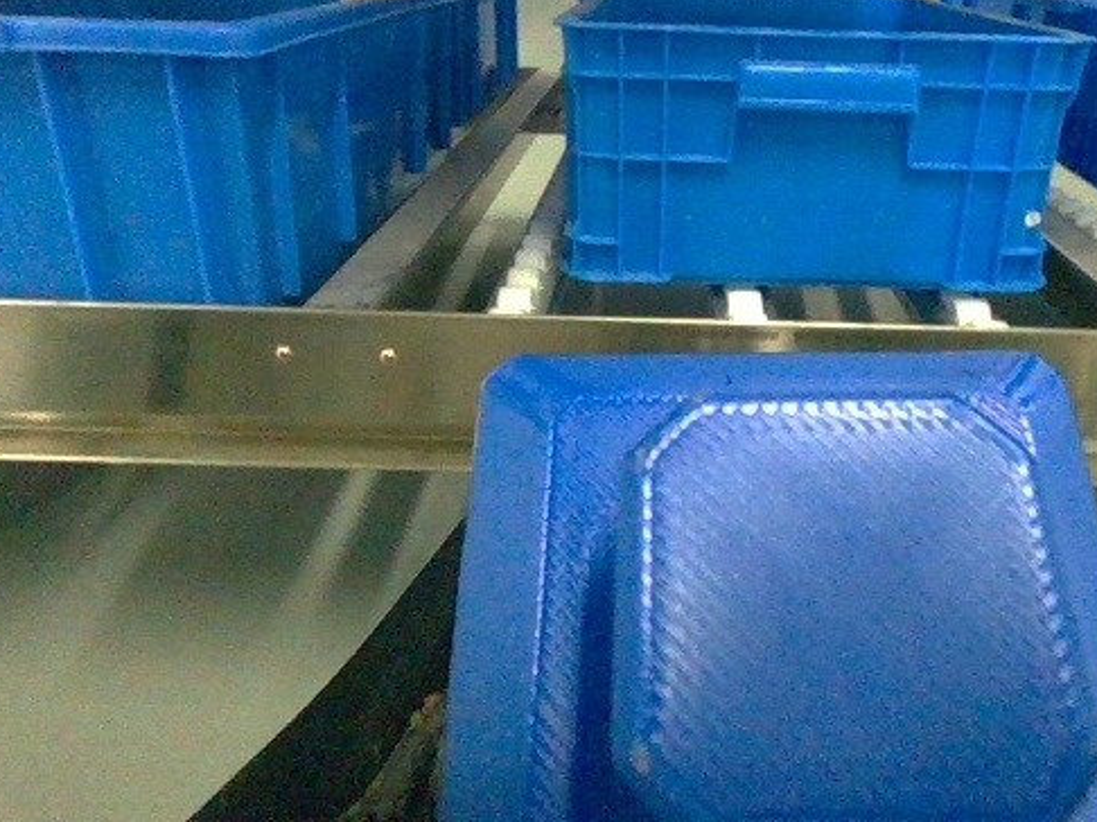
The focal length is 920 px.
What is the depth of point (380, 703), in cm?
6.6
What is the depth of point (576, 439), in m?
0.066
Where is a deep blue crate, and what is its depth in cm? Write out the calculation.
Position in the image: (736, 123)
Edges: (569, 132), (1054, 144)
Apparent size = √((1054 − 569)² + (144 − 132)²) = 485 px
True size ≈ 28.9 cm
Distance from the camera = focal length × true size / apparent size = 920 × 28.9 / 485 = 54.8 cm
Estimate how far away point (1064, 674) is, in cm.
6.1
